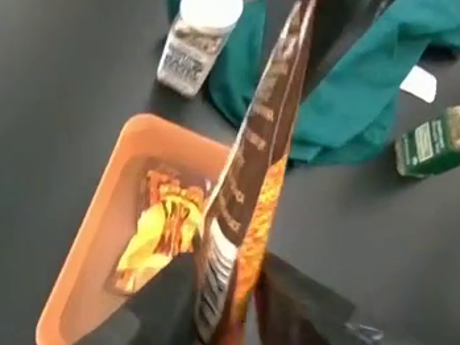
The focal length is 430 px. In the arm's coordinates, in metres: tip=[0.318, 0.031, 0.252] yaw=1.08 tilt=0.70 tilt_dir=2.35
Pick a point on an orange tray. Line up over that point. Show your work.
Orange tray: at (82, 303)
Spot straight below the gripper: (226, 269)
Gap right in the picture ≈ -0.036 m
Gap up in the picture ≈ 0.007 m, after correcting for the viewing angle (in raw pixels, the point is below the landing spot)
Picture right, in the arm's axes = (cos(yaw), sin(yaw)) = (cos(1.08), sin(1.08)) = (0.471, 0.882)
Picture up, in the arm's axes = (-sin(yaw), cos(yaw)) = (-0.882, 0.471)
Move = gap right * picture right + gap up * picture up = -0.036 * (0.471, 0.882) + 0.007 * (-0.882, 0.471) = (-0.023, -0.028) m
Goal = tip + move = (0.318, 0.031) + (-0.023, -0.028) = (0.295, 0.003) m
Distance to move = sqrt((-0.023)^2 + (-0.028)^2) = 0.036 m
Lined up to begin with (within 0.02 m)? 0.036 >= 0.02, so no
